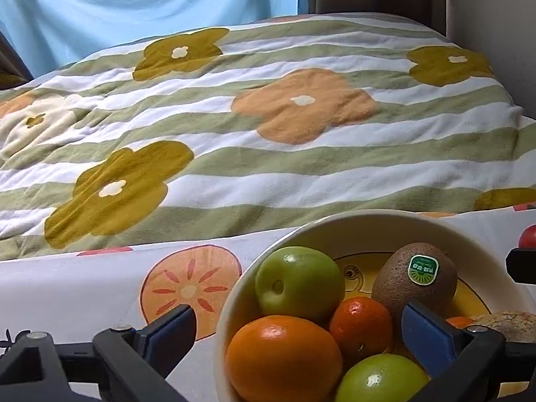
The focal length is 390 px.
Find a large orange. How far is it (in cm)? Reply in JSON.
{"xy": [284, 364], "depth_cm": 17.7}
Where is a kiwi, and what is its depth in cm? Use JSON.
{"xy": [418, 271], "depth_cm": 22.4}
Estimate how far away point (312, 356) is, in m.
0.180
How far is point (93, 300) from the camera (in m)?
0.275
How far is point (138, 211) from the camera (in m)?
0.573
